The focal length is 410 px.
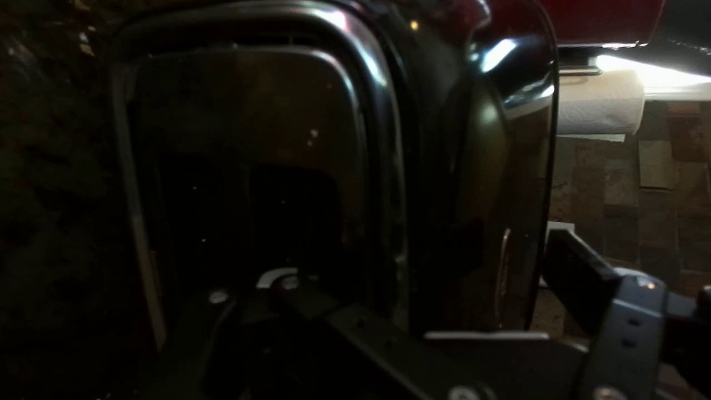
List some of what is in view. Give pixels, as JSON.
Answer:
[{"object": "toaster", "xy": [471, 167]}]

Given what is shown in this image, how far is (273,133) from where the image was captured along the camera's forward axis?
13.0 centimetres

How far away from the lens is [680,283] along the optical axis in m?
0.576

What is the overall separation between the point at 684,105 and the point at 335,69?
0.818 m

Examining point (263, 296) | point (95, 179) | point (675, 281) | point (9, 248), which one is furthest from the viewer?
point (675, 281)

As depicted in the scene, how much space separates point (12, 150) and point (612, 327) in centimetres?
19.6

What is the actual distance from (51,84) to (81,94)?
1.1 cm

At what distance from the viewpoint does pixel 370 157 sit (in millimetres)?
124

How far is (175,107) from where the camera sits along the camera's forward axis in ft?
0.458

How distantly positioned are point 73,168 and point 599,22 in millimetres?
393

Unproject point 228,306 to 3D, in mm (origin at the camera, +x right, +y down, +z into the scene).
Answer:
(-33, 26, 102)

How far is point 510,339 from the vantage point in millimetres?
95

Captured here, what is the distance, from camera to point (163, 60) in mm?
137

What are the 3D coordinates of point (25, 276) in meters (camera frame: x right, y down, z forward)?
(-0.127, 0.028, 0.155)

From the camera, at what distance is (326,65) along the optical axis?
11.8cm

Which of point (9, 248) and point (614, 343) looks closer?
point (614, 343)

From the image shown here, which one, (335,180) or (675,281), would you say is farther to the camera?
(675,281)

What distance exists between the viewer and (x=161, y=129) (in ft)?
0.473
